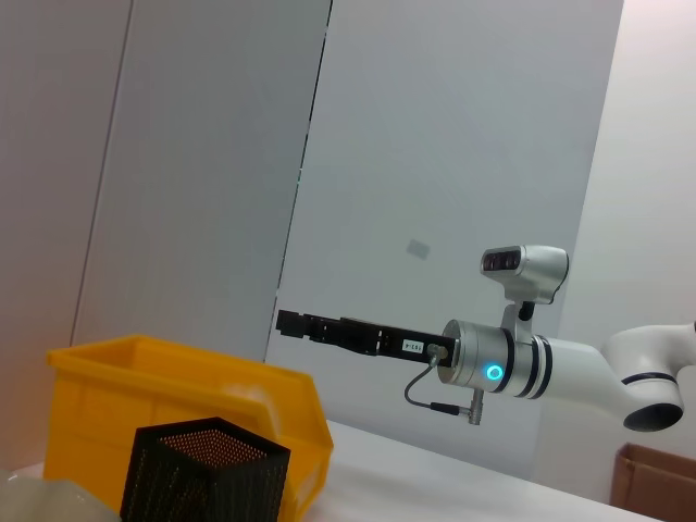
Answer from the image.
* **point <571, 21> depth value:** 878 mm
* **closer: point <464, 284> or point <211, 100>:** Point <211, 100>
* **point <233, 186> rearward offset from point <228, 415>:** 328 mm
